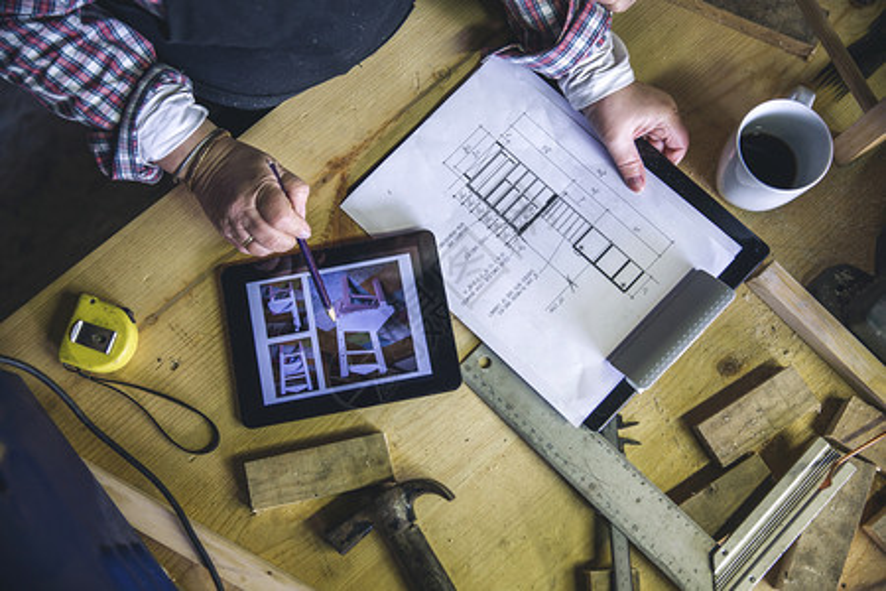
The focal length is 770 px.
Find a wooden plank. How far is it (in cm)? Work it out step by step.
Position in the image: (317, 471)
Edges: (249, 487), (388, 456)
Span in the image = √((388 − 249)² + (487 − 456)²) = 142 px
Real span ≈ 14.1 cm
Depth = focal length × real span ÷ span in the image = 770 × 14.1 ÷ 142 = 76.5 cm
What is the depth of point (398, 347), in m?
0.77
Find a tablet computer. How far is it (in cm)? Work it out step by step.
Position in the image: (347, 345)
Edges: (231, 351), (447, 308)
Span in the image = √((447 − 231)² + (351 − 308)²) = 220 px
Real span ≈ 22.3 cm
Depth = focal length × real span ÷ span in the image = 770 × 22.3 ÷ 220 = 78.0 cm
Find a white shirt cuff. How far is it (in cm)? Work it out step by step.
Position in the image: (168, 121)
Edges: (142, 156), (189, 91)
Span in the image = √((189 − 142)² + (156 − 91)²) = 80 px
Real span ≈ 8.0 cm
Depth = focal length × real span ÷ span in the image = 770 × 8.0 ÷ 80 = 77.0 cm
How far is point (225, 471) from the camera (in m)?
0.76
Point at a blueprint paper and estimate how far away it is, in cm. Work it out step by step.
Position in the image: (536, 231)
Edges: (426, 121), (634, 326)
Span in the image = √((634 − 426)² + (326 − 121)²) = 292 px
Real span ≈ 30.1 cm
Depth = focal length × real span ÷ span in the image = 770 × 30.1 ÷ 292 = 79.4 cm
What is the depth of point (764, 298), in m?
0.79
